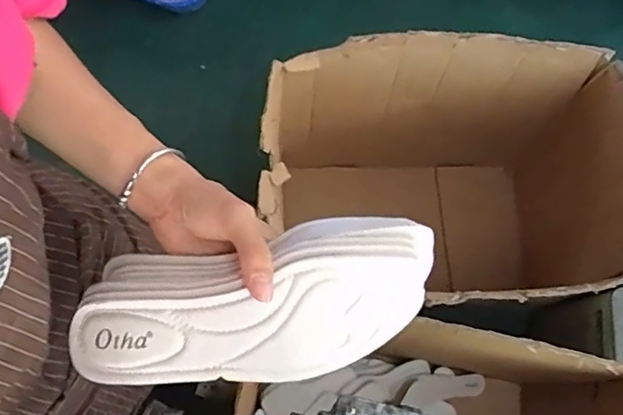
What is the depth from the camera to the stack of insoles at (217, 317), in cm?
33.9
